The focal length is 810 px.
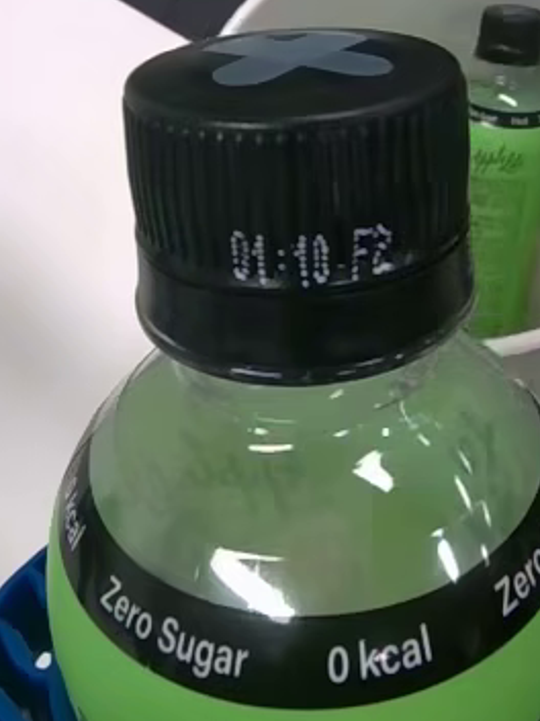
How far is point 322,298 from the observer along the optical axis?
80mm

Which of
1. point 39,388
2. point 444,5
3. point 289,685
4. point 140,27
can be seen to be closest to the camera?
point 289,685

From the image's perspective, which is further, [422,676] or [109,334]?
[109,334]

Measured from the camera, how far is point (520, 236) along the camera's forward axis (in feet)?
1.271

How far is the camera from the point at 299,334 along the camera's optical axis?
0.082 metres

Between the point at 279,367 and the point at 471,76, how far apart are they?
1.079 feet

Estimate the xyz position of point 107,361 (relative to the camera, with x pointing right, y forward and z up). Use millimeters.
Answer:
(-108, 555, 1)

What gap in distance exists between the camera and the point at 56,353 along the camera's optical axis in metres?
0.567

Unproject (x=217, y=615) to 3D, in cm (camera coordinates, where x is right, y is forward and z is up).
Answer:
(-0.5, 9.1, -2.7)

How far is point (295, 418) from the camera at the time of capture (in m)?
0.091

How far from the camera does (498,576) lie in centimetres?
9.3

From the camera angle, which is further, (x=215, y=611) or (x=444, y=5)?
(x=444, y=5)

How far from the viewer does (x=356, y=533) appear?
90 mm

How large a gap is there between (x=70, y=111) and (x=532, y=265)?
1.332 ft

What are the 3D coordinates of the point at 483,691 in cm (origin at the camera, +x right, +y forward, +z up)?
(2.4, 9.2, -3.6)

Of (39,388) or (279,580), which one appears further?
(39,388)

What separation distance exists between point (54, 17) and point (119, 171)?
7.25 inches

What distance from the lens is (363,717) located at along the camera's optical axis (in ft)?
0.291

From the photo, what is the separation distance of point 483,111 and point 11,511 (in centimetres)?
38.0

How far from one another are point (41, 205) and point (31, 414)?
16.2 centimetres

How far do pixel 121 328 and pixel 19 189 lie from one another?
0.511 feet

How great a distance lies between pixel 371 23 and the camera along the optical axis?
0.379 m

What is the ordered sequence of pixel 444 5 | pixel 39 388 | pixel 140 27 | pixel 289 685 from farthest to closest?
pixel 140 27 > pixel 39 388 > pixel 444 5 > pixel 289 685
